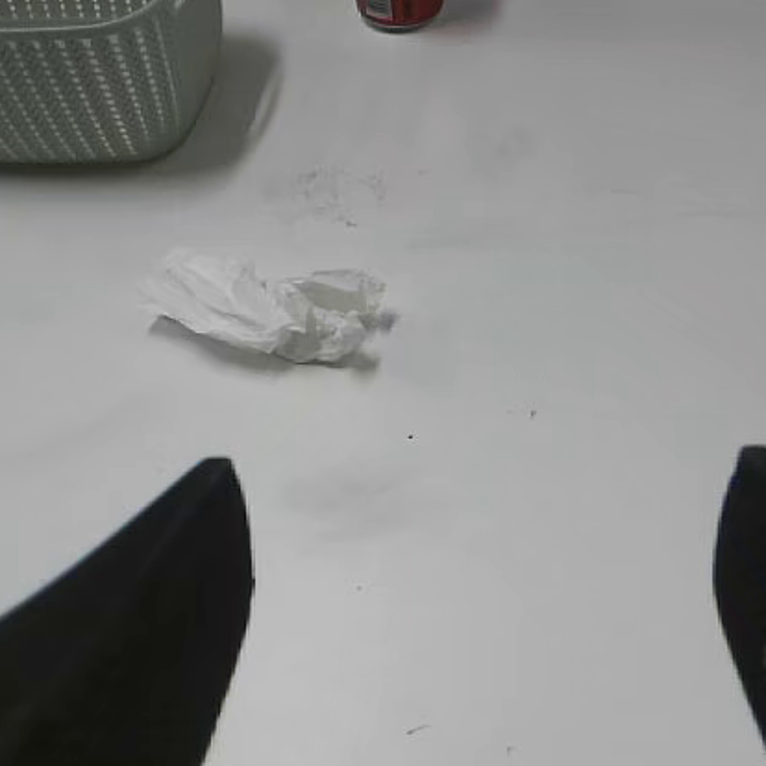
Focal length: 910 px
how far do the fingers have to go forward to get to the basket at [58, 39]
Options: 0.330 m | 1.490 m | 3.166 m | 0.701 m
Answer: 0.330 m
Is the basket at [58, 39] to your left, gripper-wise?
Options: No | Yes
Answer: Yes
